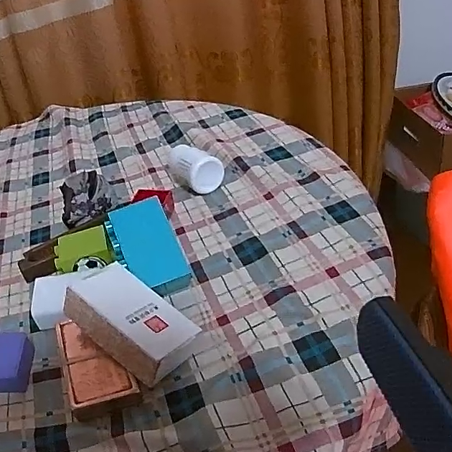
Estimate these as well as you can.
<question>If the picture were reflected across its vertical centre line, is the green block seen at (86, 252) then to the left or right of the white bottle seen at (197, 167)?</question>
<answer>Right</answer>
<question>Which side of the frame, right or left, is free of the green block seen at (86, 252)?</question>
<answer>Right</answer>
